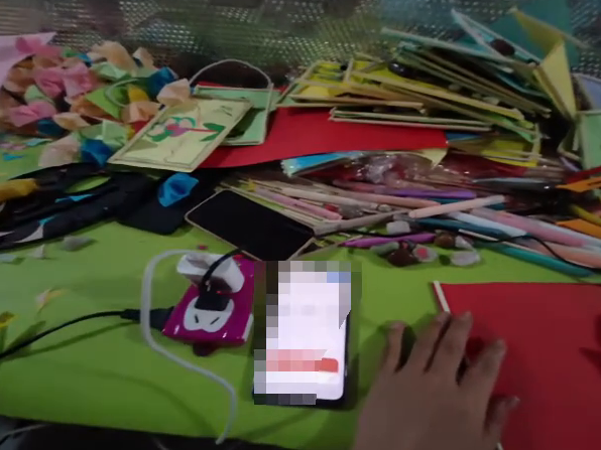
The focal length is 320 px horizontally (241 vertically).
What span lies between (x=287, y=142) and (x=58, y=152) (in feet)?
1.024

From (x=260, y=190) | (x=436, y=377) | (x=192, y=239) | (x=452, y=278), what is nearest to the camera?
(x=436, y=377)

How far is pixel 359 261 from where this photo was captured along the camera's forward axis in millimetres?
344

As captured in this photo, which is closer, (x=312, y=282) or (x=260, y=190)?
(x=312, y=282)

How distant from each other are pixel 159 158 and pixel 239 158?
0.366ft

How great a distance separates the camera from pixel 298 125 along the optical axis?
42.2 centimetres

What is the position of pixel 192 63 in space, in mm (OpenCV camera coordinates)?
(-191, -383, 562)

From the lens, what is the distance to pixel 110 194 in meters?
0.418

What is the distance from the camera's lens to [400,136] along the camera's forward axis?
1.164 ft

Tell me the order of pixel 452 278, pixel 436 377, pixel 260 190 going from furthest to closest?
pixel 260 190
pixel 452 278
pixel 436 377

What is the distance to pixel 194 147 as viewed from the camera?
43.3 centimetres

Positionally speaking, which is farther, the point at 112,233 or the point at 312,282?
the point at 112,233

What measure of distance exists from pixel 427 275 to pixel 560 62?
0.339 metres

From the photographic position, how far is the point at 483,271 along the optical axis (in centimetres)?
33.7

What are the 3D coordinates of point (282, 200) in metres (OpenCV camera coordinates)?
(-0.022, -0.042, 0.402)

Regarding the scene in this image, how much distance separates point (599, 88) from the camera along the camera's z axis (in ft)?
1.362

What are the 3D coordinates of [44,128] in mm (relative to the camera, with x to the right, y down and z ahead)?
(-365, -185, 471)

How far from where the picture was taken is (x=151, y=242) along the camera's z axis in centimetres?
36.6

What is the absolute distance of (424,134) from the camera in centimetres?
35.7

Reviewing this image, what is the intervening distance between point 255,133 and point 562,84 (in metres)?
0.383

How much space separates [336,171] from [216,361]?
291 mm

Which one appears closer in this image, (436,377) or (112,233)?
(436,377)

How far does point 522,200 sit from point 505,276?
0.148 m
